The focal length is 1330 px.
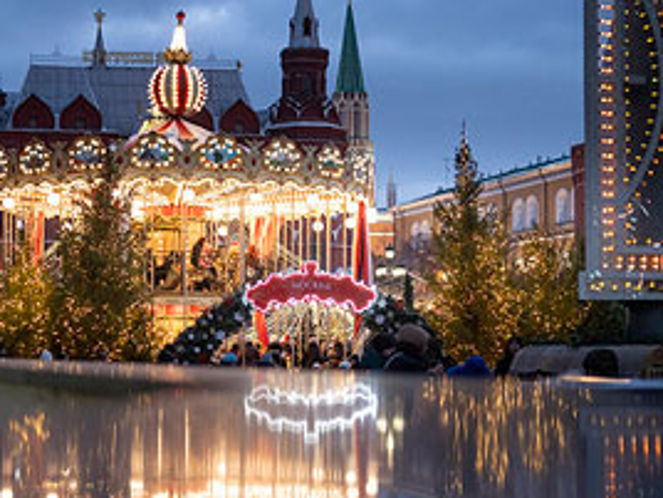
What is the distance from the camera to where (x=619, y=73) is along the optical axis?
51.3ft

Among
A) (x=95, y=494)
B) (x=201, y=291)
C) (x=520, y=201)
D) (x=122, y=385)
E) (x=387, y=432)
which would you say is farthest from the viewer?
(x=520, y=201)

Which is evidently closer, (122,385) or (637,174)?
(122,385)

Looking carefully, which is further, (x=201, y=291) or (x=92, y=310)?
(x=201, y=291)

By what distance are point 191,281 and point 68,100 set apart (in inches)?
1534

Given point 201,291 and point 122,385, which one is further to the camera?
point 201,291

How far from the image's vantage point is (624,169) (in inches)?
615

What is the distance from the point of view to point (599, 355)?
10.6 m

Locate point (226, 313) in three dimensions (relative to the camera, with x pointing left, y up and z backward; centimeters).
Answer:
(169, -103, -2123)

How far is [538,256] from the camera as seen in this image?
22.4 m

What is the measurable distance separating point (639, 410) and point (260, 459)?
97.7 inches

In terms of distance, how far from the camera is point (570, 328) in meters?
20.7

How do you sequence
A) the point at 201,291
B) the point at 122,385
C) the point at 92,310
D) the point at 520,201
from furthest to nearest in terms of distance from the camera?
the point at 520,201 → the point at 201,291 → the point at 92,310 → the point at 122,385

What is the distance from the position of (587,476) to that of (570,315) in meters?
18.2

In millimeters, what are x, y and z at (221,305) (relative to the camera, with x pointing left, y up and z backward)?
(1781, -920, -21394)

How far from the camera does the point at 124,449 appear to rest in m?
4.24

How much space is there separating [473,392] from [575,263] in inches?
591

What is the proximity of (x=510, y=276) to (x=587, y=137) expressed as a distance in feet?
22.3

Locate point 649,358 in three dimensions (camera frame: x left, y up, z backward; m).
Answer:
(-3.26, -1.13, -14.08)

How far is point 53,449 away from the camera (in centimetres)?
448

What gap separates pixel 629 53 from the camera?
15.6m

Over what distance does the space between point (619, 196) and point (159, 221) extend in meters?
13.5

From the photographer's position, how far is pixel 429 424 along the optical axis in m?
5.11
